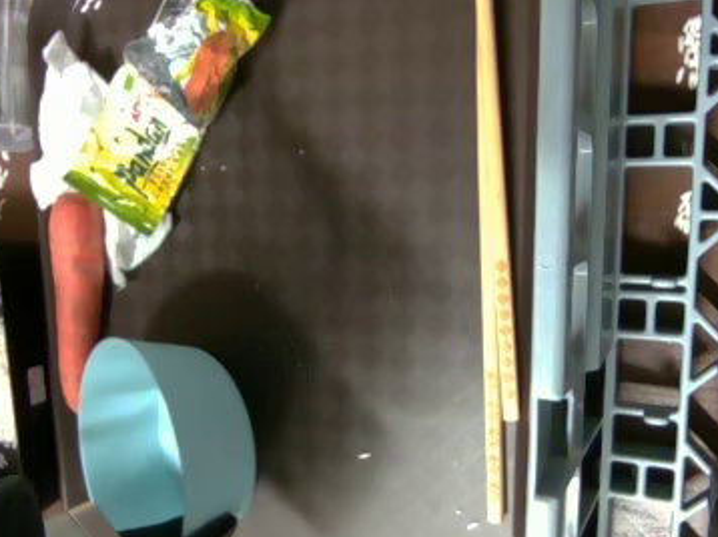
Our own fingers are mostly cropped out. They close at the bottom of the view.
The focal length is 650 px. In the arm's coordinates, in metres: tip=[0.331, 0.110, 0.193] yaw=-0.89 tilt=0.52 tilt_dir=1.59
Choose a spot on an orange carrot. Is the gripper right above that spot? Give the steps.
Orange carrot: at (77, 231)
Going straight down, the gripper lands at: (528, 376)
Gap right in the image ≈ -0.265 m
Gap up in the image ≈ 0.035 m
Image right, in the arm's axes = (cos(yaw), sin(yaw)) = (cos(-0.89), sin(-0.89)) = (0.629, -0.777)
Image up, in the arm's axes = (-sin(yaw), cos(yaw)) = (0.777, 0.629)
Move = gap right * image right + gap up * image up = -0.265 * (0.629, -0.777) + 0.035 * (0.777, 0.629) = (-0.139, 0.228) m
Goal = tip + move = (0.331, 0.110) + (-0.139, 0.228) = (0.192, 0.338) m
Distance to move = sqrt((-0.139)^2 + 0.228^2) = 0.267 m
Lined up (within 0.02 m)? 0.267 >= 0.02, so no
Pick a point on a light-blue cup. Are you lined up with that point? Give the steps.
Light-blue cup: at (179, 383)
Going straight down, the gripper lands at: (528, 376)
Gap right in the image ≈ -0.173 m
Gap up in the image ≈ -0.034 m
Image right, in the arm's axes = (cos(yaw), sin(yaw)) = (cos(-0.89), sin(-0.89)) = (0.629, -0.777)
Image up, in the arm's axes = (-sin(yaw), cos(yaw)) = (0.777, 0.629)
Move = gap right * image right + gap up * image up = -0.173 * (0.629, -0.777) + (-0.034) * (0.777, 0.629) = (-0.135, 0.113) m
Goal = tip + move = (0.331, 0.110) + (-0.135, 0.113) = (0.196, 0.223) m
Distance to move = sqrt((-0.135)^2 + 0.113^2) = 0.176 m
Lined up (within 0.02 m)? 0.176 >= 0.02, so no
